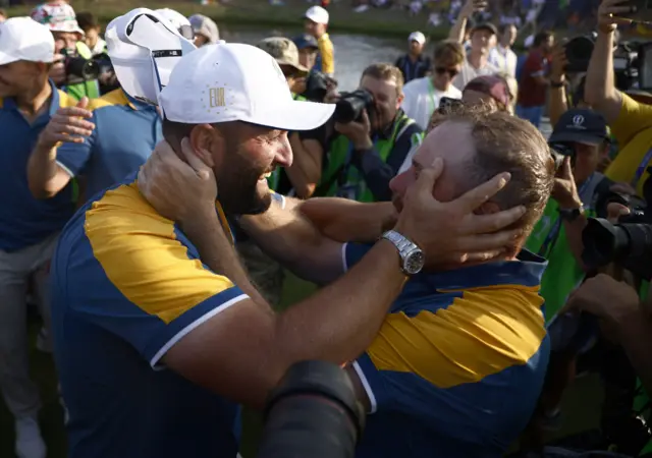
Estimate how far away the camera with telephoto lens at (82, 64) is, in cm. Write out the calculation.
Edges: (64, 68), (100, 68)
Actual span ≈ 21.1 cm
Span in pixels = 100 - 64 = 36 px
Focal length ≈ 690 px
Distance = focal length * actual span / span in pixels = 690 * 21.1 / 36 = 404.4 cm
